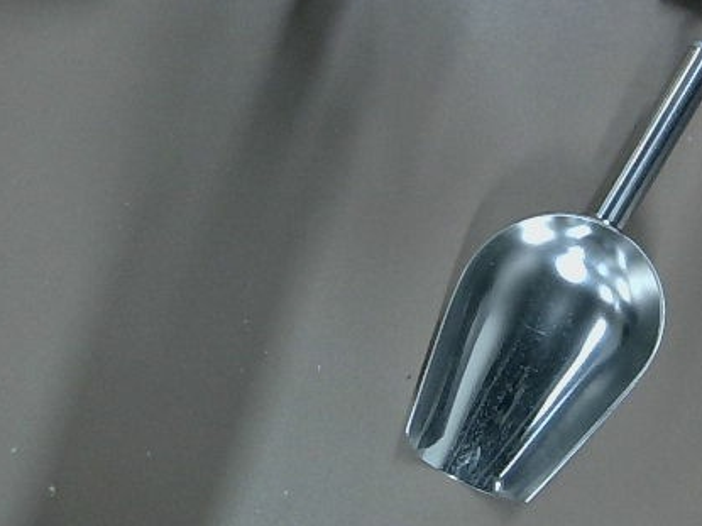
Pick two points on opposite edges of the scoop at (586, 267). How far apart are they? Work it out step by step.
True size ≈ 8.1 cm
Edges: (526, 219), (663, 329)
Size in pixels = √((663 - 526)² + (329 - 219)²) = 176 px
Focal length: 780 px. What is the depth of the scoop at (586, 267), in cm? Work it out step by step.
Depth = focal length · true size / size in pixels = 780 · 8.1 / 176 = 35.9 cm
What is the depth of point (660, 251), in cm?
40.7
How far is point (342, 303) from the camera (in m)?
0.39
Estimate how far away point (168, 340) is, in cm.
38.8
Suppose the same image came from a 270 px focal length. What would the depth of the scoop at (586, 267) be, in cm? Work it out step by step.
Depth = focal length · true size / size in pixels = 270 · 8.1 / 176 = 12.4 cm
